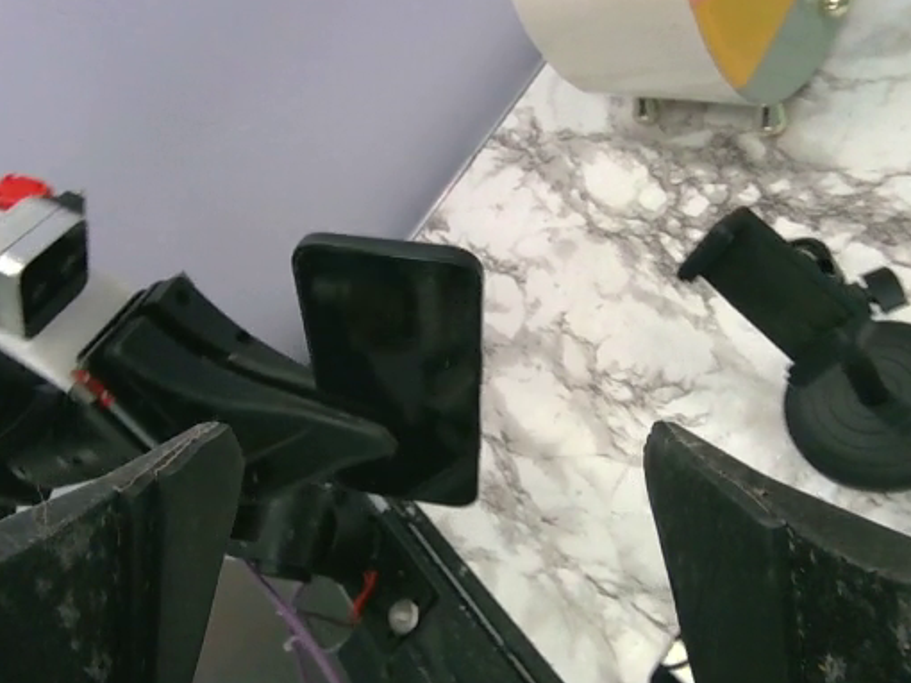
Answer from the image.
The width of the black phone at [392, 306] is 7.0 cm.
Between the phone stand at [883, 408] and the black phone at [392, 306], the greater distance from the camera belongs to the phone stand.
